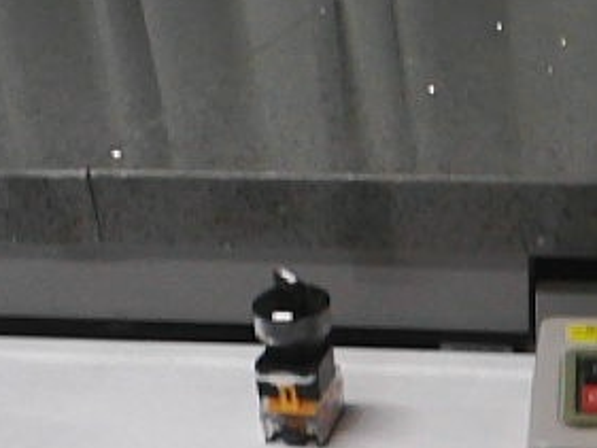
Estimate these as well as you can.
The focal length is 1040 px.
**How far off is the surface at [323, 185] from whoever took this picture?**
0.52 m.

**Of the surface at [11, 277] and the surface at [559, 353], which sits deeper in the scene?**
The surface at [11, 277].

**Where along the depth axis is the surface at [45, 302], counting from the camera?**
0.60 m.

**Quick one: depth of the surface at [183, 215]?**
0.54 m.

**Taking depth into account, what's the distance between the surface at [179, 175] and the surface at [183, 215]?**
0.02 m.

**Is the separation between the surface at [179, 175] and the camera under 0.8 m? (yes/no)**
Yes.

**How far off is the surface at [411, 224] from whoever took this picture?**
0.51 m.

